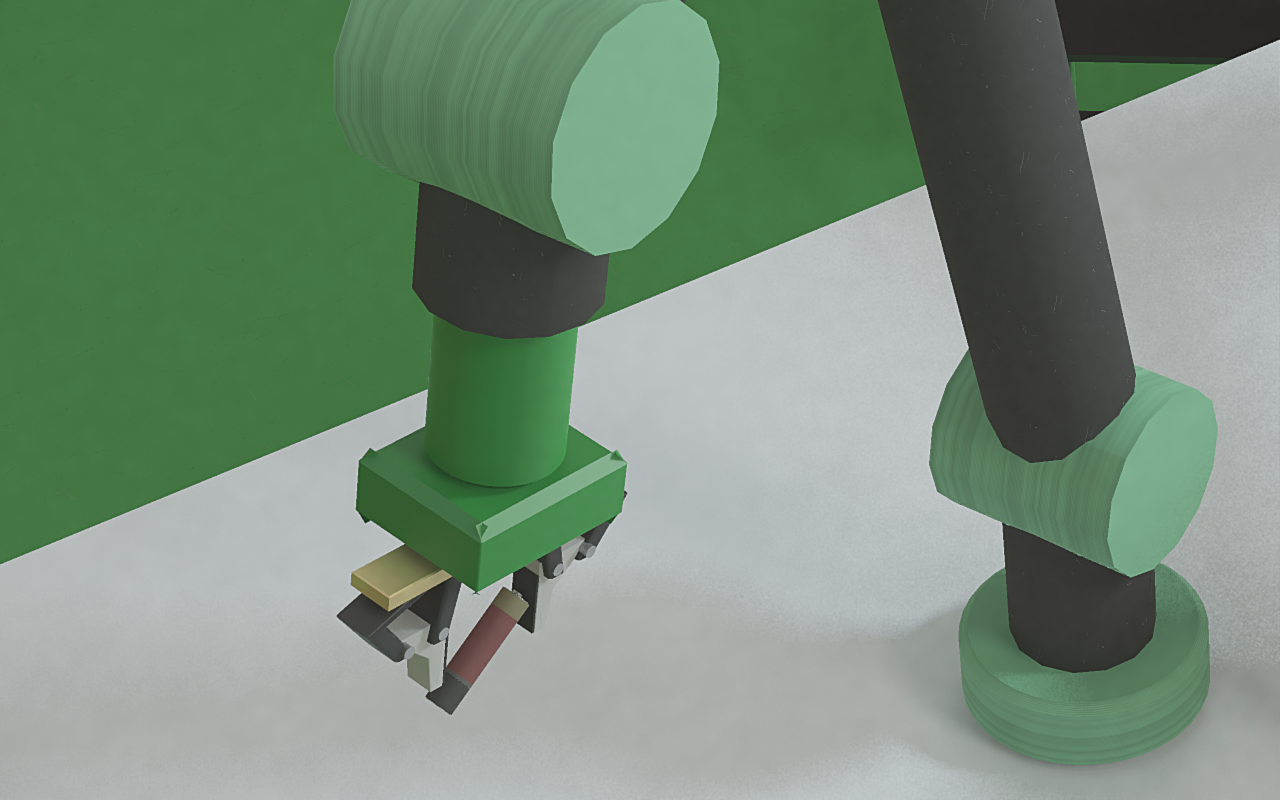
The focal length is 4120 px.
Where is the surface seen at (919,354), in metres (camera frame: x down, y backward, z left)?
(-0.021, -1.873, -0.127)

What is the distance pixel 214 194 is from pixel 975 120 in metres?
2.232

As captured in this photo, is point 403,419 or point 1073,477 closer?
point 1073,477

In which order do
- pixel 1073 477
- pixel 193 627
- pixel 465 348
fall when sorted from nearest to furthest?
pixel 465 348
pixel 1073 477
pixel 193 627

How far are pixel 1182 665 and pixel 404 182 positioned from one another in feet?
6.606

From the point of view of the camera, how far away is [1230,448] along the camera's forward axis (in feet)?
5.906

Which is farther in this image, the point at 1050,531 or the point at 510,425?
the point at 1050,531

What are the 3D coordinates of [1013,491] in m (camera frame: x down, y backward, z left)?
(0.035, -1.592, -0.144)

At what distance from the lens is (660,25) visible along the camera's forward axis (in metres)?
1.178

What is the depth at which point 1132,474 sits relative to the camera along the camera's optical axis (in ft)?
5.146

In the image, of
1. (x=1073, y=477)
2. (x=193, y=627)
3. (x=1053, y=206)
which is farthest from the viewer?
(x=193, y=627)

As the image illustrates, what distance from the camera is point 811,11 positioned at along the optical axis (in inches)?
146.88

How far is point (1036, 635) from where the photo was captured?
1.650m

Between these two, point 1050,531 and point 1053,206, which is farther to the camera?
point 1050,531

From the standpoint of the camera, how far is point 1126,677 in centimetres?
164.7

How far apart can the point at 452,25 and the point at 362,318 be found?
2.283 metres

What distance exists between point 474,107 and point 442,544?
160 mm

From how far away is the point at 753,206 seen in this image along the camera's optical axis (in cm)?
351.6

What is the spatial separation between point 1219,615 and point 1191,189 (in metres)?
0.295

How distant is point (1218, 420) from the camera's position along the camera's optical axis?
1815 mm

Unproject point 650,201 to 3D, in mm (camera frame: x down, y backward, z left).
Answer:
(-58, -1204, -3)

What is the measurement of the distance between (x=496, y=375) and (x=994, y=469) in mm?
398

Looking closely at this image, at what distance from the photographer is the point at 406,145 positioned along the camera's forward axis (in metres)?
1.196
